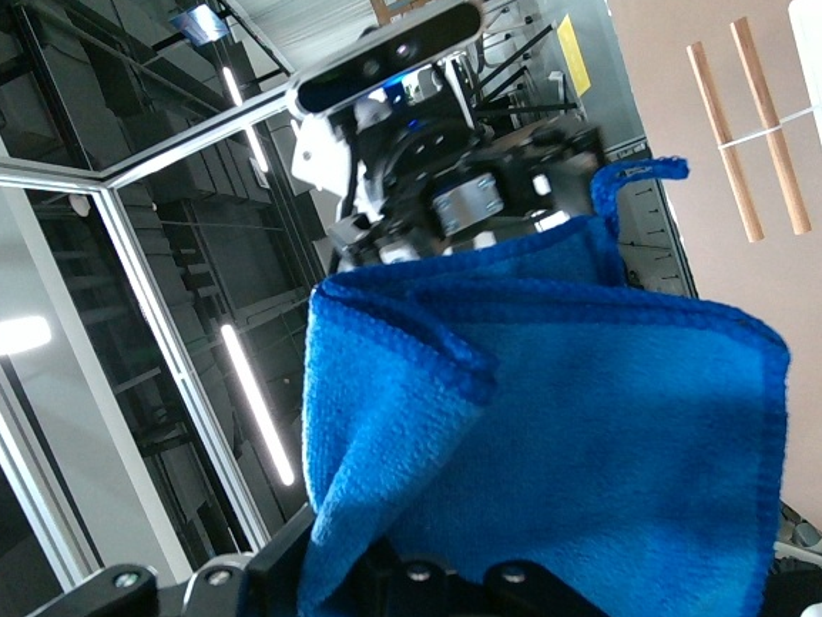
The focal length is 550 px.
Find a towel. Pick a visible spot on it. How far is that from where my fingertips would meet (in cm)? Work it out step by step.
Where the fingertips would meet: at (336, 527), depth ≈ 16.4 cm
Towel: at (509, 403), depth ≈ 14.2 cm
Forward = object depth − fingertip depth = 14.2 − 16.4 = -2.2 cm
Right of the fingertips ≈ 4.6 cm
Down from the fingertips ≈ -4.0 cm
Distance = √(forward² + right² + down²) = √((-2.2)² + 4.6² + (-4.0)²) = 6.5 cm
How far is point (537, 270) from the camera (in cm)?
15.7
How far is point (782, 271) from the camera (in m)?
0.85
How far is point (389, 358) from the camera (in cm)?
12.6
